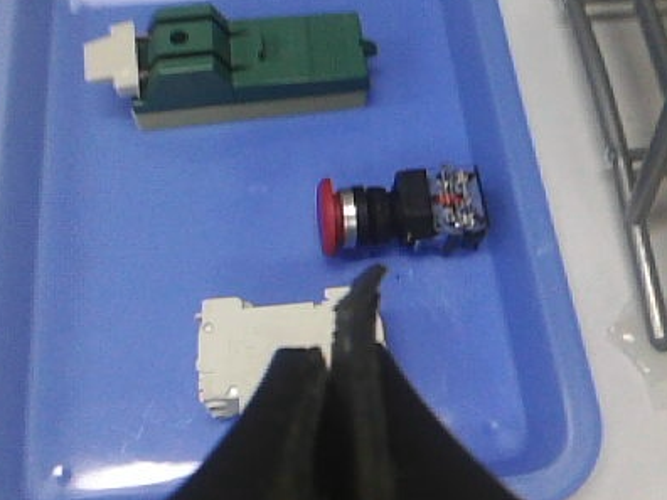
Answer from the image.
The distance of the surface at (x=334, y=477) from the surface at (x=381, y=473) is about 0.024 metres.
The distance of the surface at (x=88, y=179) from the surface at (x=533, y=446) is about 0.249 metres.
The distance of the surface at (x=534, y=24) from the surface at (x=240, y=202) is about 0.197 metres.
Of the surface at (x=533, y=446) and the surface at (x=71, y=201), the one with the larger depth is the surface at (x=71, y=201).
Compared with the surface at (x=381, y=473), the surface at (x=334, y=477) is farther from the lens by 0.022 metres.
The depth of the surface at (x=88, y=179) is 0.420 metres.
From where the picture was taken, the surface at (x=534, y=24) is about 0.461 metres away.
